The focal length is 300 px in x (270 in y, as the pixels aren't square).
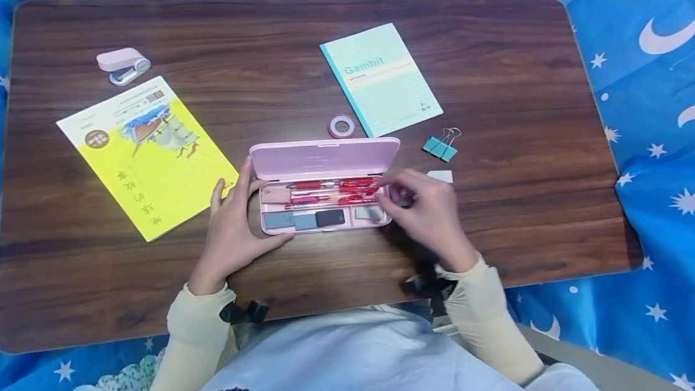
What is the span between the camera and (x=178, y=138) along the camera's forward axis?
0.447 m

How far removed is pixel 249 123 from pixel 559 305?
2.486ft

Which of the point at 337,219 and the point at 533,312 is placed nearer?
the point at 337,219

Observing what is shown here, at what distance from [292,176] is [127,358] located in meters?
0.447

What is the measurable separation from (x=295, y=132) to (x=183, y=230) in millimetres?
242

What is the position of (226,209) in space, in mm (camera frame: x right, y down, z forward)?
(-163, 20, 392)

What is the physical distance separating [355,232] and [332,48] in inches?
14.12

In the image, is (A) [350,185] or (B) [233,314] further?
(A) [350,185]

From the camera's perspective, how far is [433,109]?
52.6 cm

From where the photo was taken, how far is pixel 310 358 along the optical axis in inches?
14.09

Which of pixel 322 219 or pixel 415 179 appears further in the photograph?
pixel 322 219

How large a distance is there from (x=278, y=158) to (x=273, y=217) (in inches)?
3.93

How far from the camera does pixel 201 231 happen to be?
1.436 ft

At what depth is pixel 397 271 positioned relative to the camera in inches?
18.61

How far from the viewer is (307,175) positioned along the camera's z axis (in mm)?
462

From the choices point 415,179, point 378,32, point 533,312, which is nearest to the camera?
point 415,179

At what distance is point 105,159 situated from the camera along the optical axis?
1.388ft

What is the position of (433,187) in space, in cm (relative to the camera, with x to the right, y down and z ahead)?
(10.4, -1.1, 37.0)

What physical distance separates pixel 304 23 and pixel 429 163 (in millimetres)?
353

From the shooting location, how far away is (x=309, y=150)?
44.1 cm

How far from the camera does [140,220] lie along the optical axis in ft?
1.370

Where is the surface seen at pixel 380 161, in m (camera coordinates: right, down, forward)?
(0.052, -0.060, 0.473)

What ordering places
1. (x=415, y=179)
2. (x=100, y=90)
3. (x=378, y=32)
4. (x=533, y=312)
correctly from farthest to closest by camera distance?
(x=533, y=312)
(x=378, y=32)
(x=100, y=90)
(x=415, y=179)
